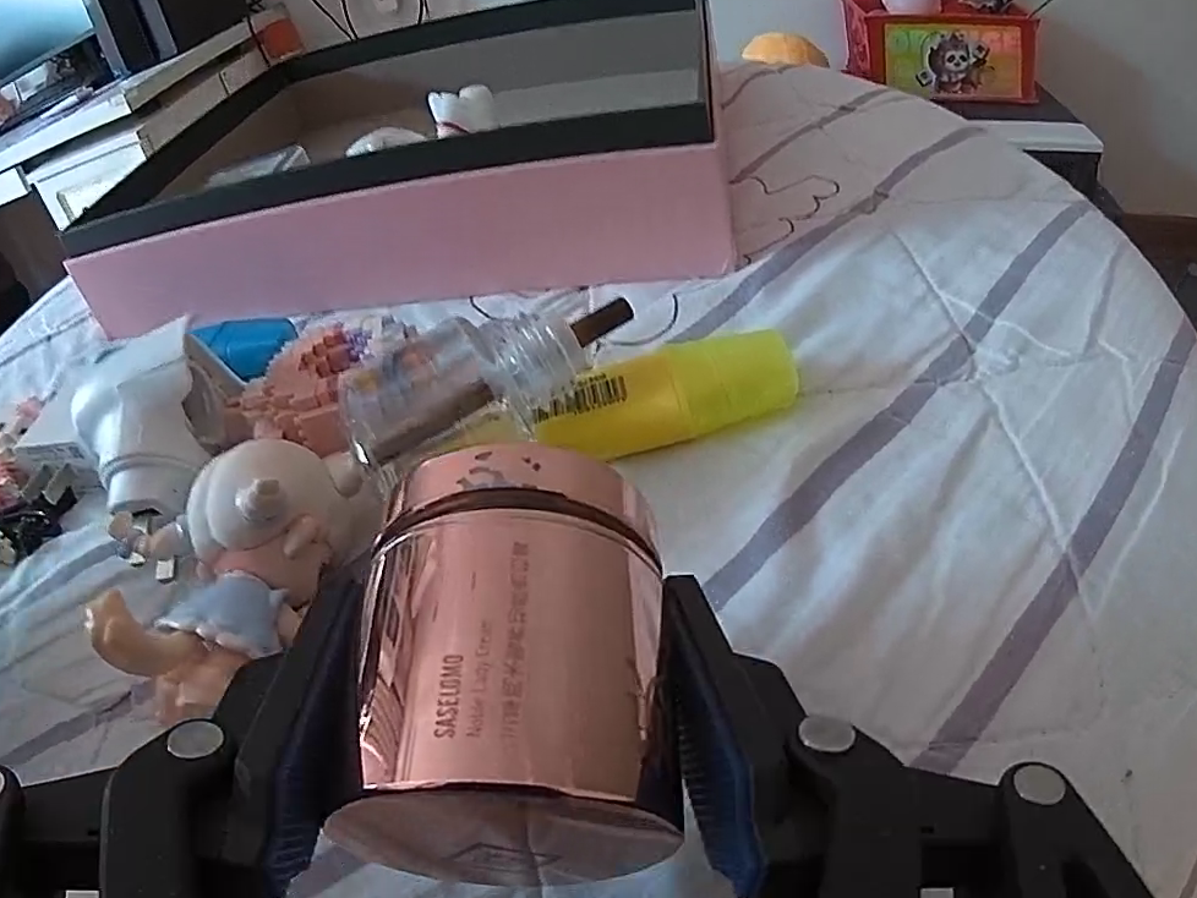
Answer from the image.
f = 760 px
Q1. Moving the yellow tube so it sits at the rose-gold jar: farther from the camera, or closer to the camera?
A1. Closer

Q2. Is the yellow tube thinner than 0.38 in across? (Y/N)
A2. N

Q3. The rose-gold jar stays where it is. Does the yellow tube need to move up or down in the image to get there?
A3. Down

